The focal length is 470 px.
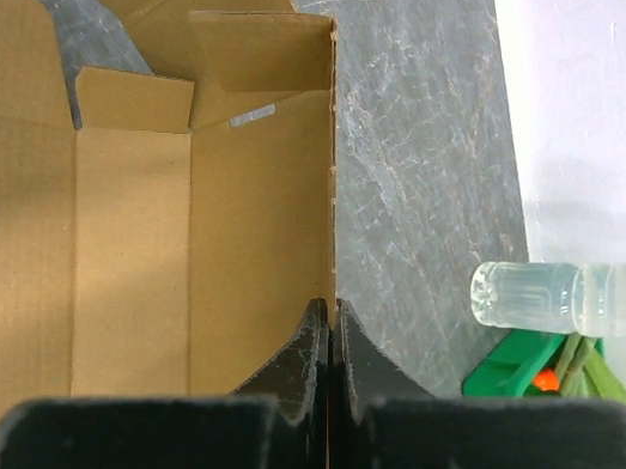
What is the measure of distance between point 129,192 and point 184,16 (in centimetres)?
7.9

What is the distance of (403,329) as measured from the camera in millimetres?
378

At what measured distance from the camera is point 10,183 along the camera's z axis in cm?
19.1

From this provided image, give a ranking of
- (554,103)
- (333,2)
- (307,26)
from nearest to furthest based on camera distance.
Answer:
(307,26)
(333,2)
(554,103)

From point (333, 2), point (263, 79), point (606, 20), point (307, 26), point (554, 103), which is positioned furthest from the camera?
point (554, 103)

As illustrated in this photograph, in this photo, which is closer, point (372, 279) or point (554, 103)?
point (372, 279)

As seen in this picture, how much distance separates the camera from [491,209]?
0.49m

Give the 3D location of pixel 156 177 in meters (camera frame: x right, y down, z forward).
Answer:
(-0.072, -0.026, 0.222)

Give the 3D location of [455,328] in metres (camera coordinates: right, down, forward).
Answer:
(0.135, 0.089, 0.432)

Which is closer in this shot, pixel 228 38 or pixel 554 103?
pixel 228 38

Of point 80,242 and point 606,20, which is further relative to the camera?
point 606,20

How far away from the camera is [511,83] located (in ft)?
1.71

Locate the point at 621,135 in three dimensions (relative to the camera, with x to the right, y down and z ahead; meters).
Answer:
(0.326, -0.104, 0.478)

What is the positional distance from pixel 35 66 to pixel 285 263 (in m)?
0.13

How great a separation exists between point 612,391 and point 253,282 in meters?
0.51

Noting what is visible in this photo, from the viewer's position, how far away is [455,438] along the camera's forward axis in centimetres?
3.1

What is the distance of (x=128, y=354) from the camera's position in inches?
8.26

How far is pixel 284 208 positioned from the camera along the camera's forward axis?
0.18 m

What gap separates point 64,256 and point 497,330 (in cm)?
42.9

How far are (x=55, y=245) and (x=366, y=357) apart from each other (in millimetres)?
158

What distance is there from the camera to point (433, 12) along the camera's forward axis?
0.42 meters

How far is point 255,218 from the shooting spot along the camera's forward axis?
194mm

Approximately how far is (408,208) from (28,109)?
0.894 ft
